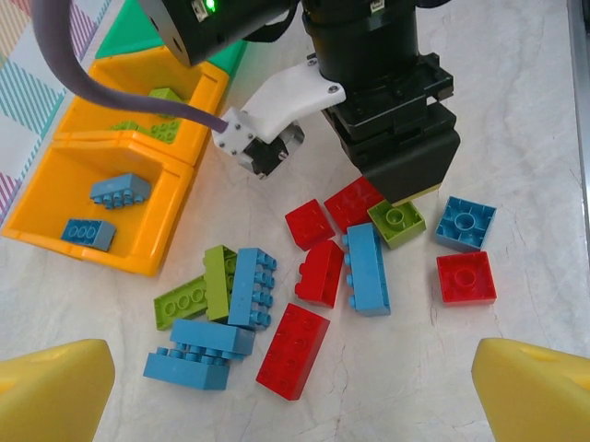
the way the lime green brick located at (400, 223) has to move sideways to be horizontally centred in the shot: left.
Measured against the blue lego located at (370, 299), the blue brick located at (95, 234) falls to the left in the image.
the blue brick located at (95, 234) is the destination; in depth from the camera, the blue lego located at (370, 299) goes farther
In this shot, the vertical image direction of the lime green brick located at (400, 223) with respect to the blue lego located at (370, 299) is up.
In terms of distance from the viewer, the blue brick located at (95, 234) is, compared with the lime green brick located at (400, 223), farther.
